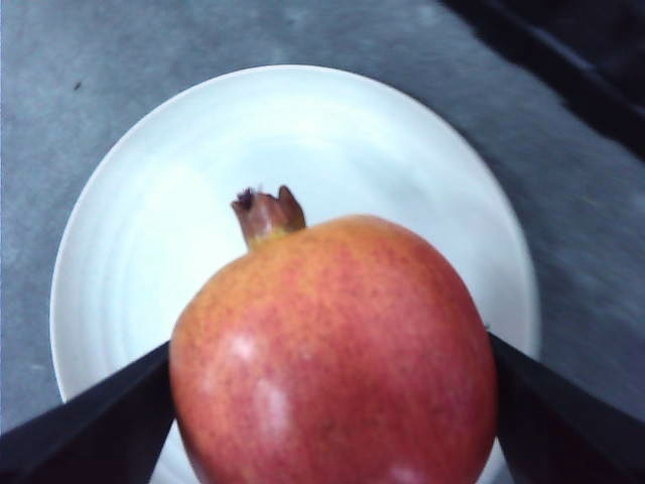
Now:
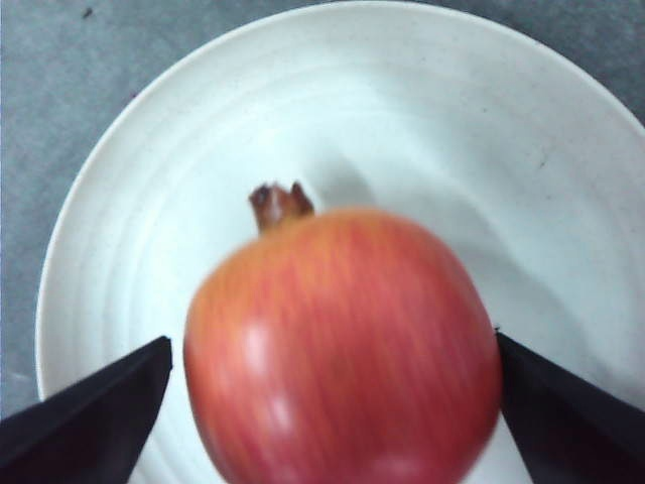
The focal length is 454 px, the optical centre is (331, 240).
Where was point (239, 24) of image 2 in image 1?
[191, 86]
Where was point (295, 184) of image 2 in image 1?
moved
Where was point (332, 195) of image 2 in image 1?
hidden
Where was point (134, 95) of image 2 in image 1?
[116, 143]
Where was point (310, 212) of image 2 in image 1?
moved
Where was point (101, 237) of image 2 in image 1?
[95, 249]
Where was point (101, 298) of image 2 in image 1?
[97, 295]
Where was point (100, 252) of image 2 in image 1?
[95, 260]
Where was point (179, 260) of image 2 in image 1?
[156, 263]
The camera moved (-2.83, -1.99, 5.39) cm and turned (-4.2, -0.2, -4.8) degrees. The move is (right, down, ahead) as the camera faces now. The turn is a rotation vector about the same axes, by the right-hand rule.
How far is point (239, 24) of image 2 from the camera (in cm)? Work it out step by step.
In image 1: (191, 86)
Lens distortion: small
Without the rotation = (191, 86) rotated by (4.2, 0.2, 4.8) degrees = (204, 37)
Parallax in x = 204 - 239 = -35 px
Pixels from centre = 204 - 331 = -127 px
Depth = (focal length × move right - pixels from centre × move ahead) / parallax = (454 × (-2.83) - (-127) × 5.39) / (-35) = (-1284.82 - (-684.53)) / (-35) = -600.29 / (-35) = 17.2 cm
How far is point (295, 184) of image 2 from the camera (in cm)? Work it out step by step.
In image 1: it moved, so can't triangulate
Depth by eye ≈ 12.7 cm
